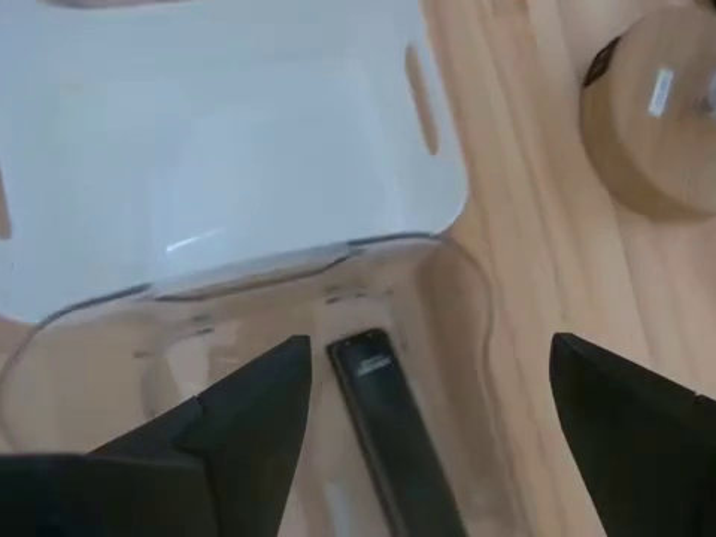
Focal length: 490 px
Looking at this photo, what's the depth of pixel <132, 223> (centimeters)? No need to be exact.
26
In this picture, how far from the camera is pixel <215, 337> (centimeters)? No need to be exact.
27
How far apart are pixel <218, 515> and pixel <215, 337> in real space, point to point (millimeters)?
214
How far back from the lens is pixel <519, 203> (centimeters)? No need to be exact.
31
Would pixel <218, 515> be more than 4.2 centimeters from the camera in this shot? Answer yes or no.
yes
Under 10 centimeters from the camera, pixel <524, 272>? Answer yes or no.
no
